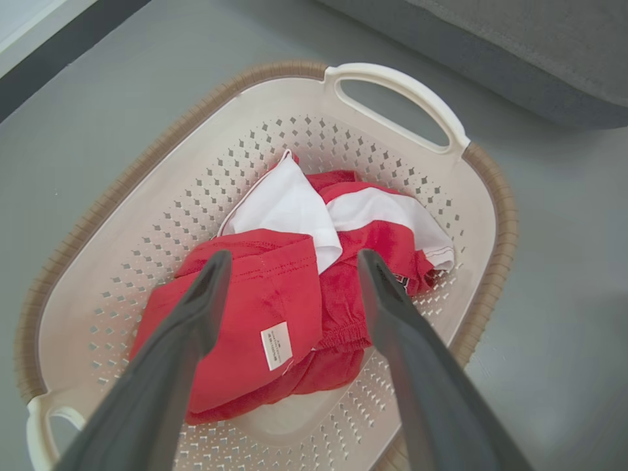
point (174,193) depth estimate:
25 cm
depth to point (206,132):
24 cm
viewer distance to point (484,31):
30 cm
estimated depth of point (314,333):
24 cm
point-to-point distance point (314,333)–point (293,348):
2 cm
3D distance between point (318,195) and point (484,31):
22 cm
